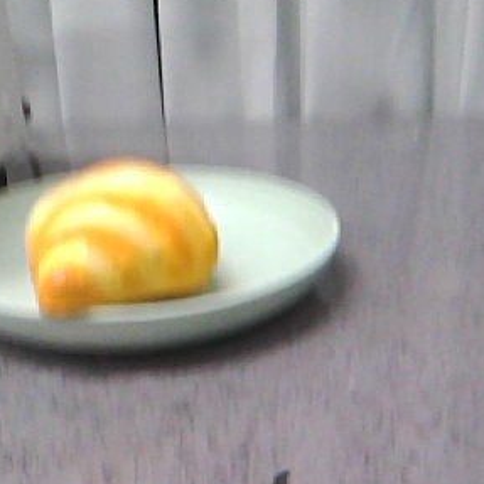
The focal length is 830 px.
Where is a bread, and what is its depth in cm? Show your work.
Pixel: (122, 231)
Endpoints: (28, 248), (209, 216)
Size in the image = sqrt((209 - 28)^2 + (248 - 216)^2) = 184 px
Physical size: about 7.6 cm
Depth = focal length * physical size / size in the image = 830 * 7.6 / 184 = 34.3 cm
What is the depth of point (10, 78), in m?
0.516
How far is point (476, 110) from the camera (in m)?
0.725
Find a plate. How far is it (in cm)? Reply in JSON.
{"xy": [279, 230], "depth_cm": 43.9}
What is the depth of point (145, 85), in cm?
72.4
